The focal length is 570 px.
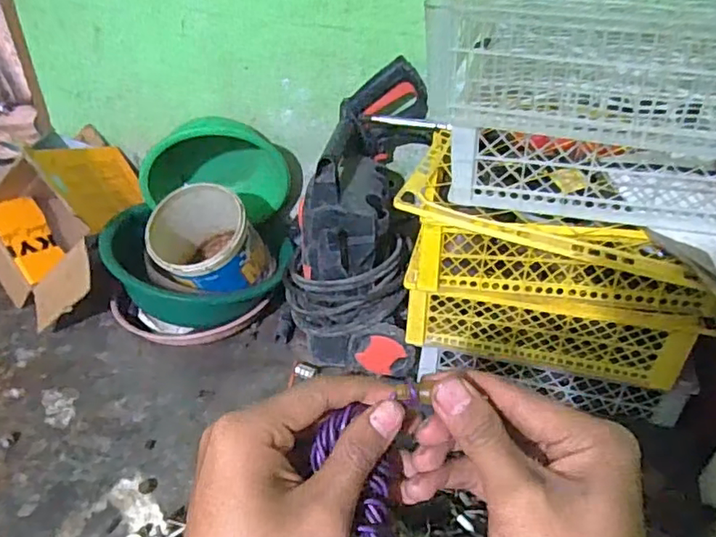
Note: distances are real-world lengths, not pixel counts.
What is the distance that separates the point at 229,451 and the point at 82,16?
111.4 centimetres

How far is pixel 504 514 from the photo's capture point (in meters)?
0.231

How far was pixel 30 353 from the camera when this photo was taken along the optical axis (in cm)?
107.0

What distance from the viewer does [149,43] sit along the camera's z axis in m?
1.075

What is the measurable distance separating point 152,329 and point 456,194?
2.229ft

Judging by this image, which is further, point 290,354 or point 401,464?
point 290,354

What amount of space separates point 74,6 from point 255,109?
385 mm

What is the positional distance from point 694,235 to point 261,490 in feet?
2.247

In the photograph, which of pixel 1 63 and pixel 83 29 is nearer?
pixel 83 29

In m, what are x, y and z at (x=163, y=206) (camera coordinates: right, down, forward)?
(-0.350, -0.112, 1.020)

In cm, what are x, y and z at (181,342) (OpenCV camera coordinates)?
(-33.7, 14.0, 108.0)

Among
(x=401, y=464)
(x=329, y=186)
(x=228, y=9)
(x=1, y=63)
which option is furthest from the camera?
(x=1, y=63)

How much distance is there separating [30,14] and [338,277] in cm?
80.0

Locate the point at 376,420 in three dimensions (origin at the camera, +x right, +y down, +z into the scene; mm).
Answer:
(8, 70, 260)

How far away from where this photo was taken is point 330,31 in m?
0.998

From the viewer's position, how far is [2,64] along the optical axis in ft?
6.387

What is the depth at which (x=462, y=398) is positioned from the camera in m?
0.255

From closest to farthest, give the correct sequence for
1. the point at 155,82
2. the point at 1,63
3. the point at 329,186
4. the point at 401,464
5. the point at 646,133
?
the point at 401,464, the point at 646,133, the point at 329,186, the point at 155,82, the point at 1,63

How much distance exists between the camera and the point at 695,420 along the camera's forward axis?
94.0 cm

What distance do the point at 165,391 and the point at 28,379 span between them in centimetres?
25.8

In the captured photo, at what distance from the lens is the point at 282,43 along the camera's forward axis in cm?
102.6

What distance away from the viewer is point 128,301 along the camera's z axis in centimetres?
112.3

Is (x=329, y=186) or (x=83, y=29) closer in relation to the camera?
(x=329, y=186)
